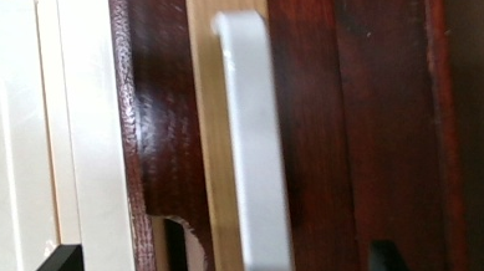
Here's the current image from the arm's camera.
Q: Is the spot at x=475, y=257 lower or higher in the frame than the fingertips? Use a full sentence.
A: The spot at x=475, y=257 is lower in the frame.
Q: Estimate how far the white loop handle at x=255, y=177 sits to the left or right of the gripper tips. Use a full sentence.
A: The sideways correction needed to align the end effector with the white loop handle at x=255, y=177 is 11 millimetres right.
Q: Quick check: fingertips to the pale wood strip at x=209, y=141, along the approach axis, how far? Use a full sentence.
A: Projected onto the approach axis, the distance from the fingertips to the pale wood strip at x=209, y=141 comes to 9 millimetres.
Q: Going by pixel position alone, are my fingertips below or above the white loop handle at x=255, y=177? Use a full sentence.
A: In the picture, the fingertips are below the white loop handle at x=255, y=177.
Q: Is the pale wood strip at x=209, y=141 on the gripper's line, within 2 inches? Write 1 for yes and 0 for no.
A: 1
